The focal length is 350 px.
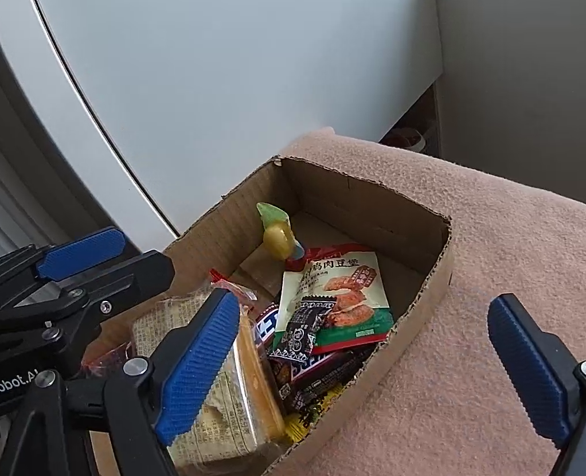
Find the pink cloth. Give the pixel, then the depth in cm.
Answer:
(560, 250), 20.5 cm

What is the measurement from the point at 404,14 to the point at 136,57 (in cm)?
44.8

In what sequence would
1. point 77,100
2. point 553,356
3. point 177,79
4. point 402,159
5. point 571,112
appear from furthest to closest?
point 571,112 > point 402,159 > point 177,79 > point 77,100 > point 553,356

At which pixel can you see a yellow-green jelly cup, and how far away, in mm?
[279,235], 257 mm

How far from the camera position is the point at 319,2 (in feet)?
1.174

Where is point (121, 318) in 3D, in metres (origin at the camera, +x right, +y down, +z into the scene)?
(-0.133, 0.063, 0.245)

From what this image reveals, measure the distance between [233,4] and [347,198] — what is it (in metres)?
0.225

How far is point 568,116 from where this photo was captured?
49.3cm

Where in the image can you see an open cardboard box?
(417, 319)

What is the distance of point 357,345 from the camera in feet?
0.631

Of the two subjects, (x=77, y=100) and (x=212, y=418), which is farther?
(x=77, y=100)

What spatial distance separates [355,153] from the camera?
1.136 feet

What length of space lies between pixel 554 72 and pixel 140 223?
689mm

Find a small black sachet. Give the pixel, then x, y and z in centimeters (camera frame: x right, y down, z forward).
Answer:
[302,331], at (0.4, 5.8, 21.4)

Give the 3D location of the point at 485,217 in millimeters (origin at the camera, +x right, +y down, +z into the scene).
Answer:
(150, -14, 247)

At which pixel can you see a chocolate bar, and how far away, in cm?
[319,362], 19.8 cm

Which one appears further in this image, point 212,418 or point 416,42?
point 416,42

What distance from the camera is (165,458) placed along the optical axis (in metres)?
0.057

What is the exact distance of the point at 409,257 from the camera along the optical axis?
0.238 metres

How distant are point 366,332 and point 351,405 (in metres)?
0.044

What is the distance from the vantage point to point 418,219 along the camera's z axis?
20.8 cm

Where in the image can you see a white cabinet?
(222, 9)

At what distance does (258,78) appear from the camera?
350 mm
